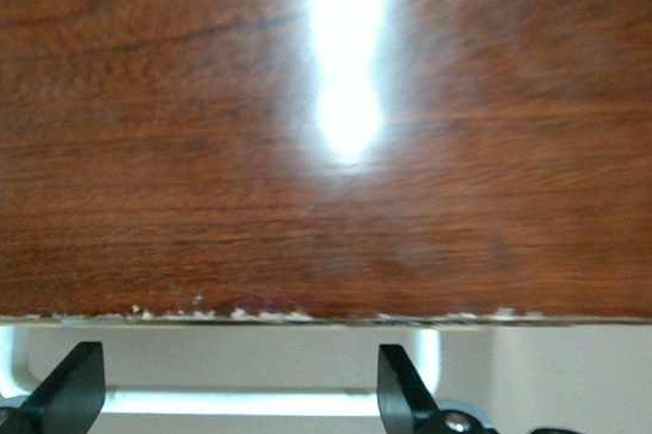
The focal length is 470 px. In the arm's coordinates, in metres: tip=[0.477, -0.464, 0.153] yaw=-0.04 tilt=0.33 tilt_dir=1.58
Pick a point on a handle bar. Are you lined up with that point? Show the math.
Handle bar: at (241, 402)
Going straight down, the gripper lands at: (260, 338)
Error right in the image ≈ 0.000 m
Error up in the image ≈ -0.013 m
Image right, in the arm's axes = (cos(yaw), sin(yaw)) = (cos(-0.04), sin(-0.04)) = (0.999, -0.040)
Image up, in the arm's axes = (-sin(yaw), cos(yaw)) = (0.040, 0.999)
Move = error right × image right + error up × image up = 0.000 × (0.999, -0.040) + (-0.013) × (0.040, 0.999) = (-0.001, -0.013) m
Goal = tip + move = (0.477, -0.464) + (-0.001, -0.013) = (0.476, -0.477) m
Distance to move = √((-0.001)² + (-0.013)²) = 0.013 m
Lined up (within 0.02 m)? 0.013 < 0.02, so yes
